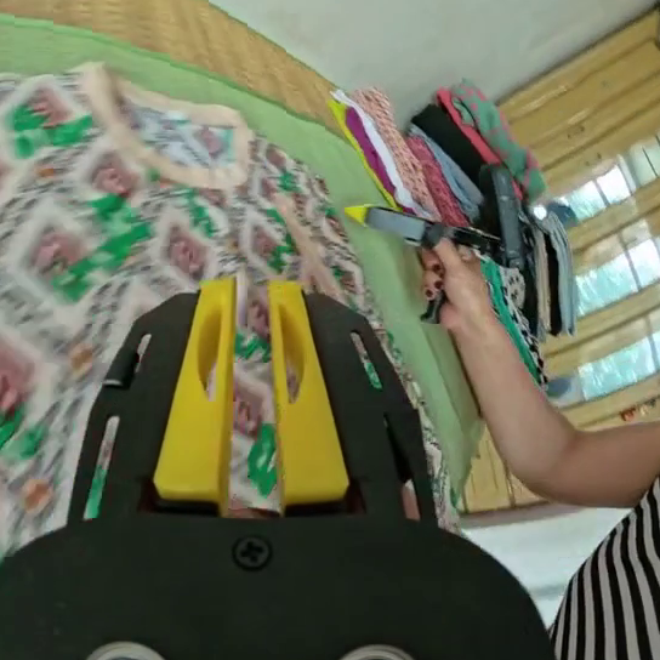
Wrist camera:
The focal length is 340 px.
Input: What depth would a depth sensor at the camera report for the spot at (97, 70) in millimeters? Leave out the unit.
Output: 232
Input: Report the depth value at the spot at (113, 188). [millimeters] Leave out the unit.
Output: 237
Input: Let me know the depth of the spot at (306, 487). [millimeters] Leave out the unit.
Output: 67
